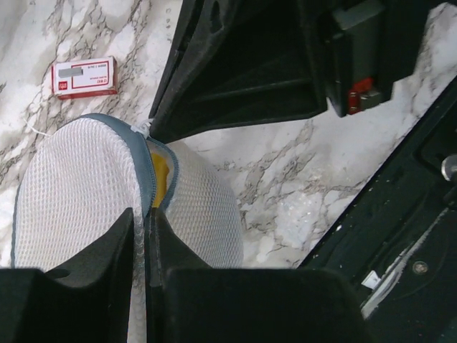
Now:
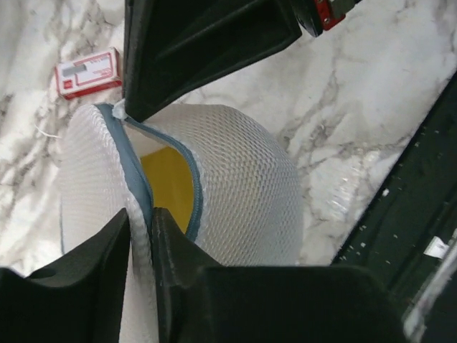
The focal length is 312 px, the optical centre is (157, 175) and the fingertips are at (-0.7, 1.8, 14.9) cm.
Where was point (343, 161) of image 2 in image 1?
[308, 195]
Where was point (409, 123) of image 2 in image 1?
[367, 170]
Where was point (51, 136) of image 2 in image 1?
[40, 133]
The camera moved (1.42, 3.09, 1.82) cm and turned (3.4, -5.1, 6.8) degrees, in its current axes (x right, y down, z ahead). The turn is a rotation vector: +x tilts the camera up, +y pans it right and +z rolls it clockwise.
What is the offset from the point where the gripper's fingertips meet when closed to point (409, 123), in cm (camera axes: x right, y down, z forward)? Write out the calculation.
Match in image 1: (367, 170)
Lens distortion: small
With the camera's turn undone = (367, 170) rotated by (-3.4, 5.1, -6.8) degrees = (408, 161)
Parallax in y = 161 - 123 = 38 px
Pixels from centre = 161 - 175 = -14 px
Depth = (focal length × move down - pixels from centre × move ahead) / parallax = (312 × 3.09 - (-14) × 1.82) / 38 = (964.08 - (-25.48)) / 38 = 989.56 / 38 = 26.0 cm
Right of the camera ≈ 21.3 cm
Down from the camera ≈ -4.4 cm
From the fingertips = (right, down, depth) - fingertips = (21.3, -4.4, 26.0) - (-0.7, 1.8, 14.9) = (22.0, -6.2, 11.1) cm
Is that point where the fingertips would close? no
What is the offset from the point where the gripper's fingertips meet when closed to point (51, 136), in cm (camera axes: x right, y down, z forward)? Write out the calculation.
Match in image 1: (40, 133)
Lens distortion: small
With the camera's turn undone = (40, 133) rotated by (-3.4, 5.1, -6.8) degrees = (68, 165)
Parallax in y = 165 - 136 = 29 px
Pixels from centre = 165 - 175 = -10 px
Depth = (focal length × move down - pixels from centre × move ahead) / parallax = (312 × 3.09 - (-10) × 1.82) / 29 = (964.08 - (-18.2)) / 29 = 982.28 / 29 = 33.9 cm
Right of the camera = (x - centre x) × depth / focal length = (51 - 157) × 33.9 / 312 = -11.5 cm
Down from the camera = (y - centre y) × depth / focal length = (136 - 175) × 33.9 / 312 = -4.2 cm
From the fingertips = (right, down, depth) - fingertips = (-11.5, -4.2, 33.9) - (-0.7, 1.8, 14.9) = (-10.8, -6.0, 19.0) cm
Is that point where the fingertips would close? no
